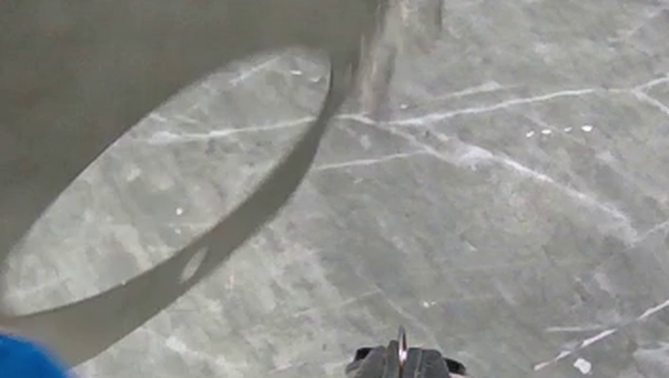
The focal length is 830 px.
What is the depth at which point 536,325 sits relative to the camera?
1.202 ft

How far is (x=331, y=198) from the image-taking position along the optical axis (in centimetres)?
41.5

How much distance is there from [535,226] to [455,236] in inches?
1.54

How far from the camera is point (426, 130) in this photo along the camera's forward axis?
1.405 feet

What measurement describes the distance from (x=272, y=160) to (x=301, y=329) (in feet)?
0.308

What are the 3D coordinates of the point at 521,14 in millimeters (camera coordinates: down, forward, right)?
(-97, 460, 105)

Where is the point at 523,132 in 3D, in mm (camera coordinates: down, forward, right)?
(-29, 420, 98)

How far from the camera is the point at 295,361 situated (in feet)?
1.223

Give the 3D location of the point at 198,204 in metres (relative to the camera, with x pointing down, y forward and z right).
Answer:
(0.008, 0.421, -0.066)

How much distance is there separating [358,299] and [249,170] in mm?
91

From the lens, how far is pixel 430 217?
402mm

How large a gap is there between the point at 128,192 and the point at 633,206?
0.252 meters

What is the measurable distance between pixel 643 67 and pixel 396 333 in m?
0.199

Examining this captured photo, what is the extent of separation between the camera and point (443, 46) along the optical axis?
0.455 metres

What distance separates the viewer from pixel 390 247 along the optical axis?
0.396 metres

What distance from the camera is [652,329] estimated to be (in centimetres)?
35.7

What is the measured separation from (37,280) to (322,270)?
0.450 feet

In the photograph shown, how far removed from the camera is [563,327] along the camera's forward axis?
0.364 m
